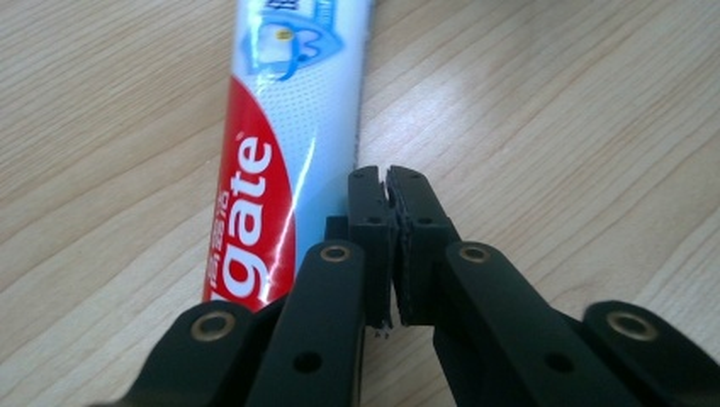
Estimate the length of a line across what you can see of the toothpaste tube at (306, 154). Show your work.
Actual size ≈ 3.8 cm
Edges: (224, 144), (354, 160)
Size in the image = √((354 - 224)² + (160 - 144)²) = 131 px
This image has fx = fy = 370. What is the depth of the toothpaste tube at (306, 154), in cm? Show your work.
Distance from the camera = focal length × actual size / size in the image = 370 × 3.8 / 131 = 10.7 cm
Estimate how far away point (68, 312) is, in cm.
11.7
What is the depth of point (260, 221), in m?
0.098
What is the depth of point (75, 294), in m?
0.119
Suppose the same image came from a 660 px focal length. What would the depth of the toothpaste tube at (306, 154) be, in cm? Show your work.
Distance from the camera = focal length × actual size / size in the image = 660 × 3.8 / 131 = 19.1 cm
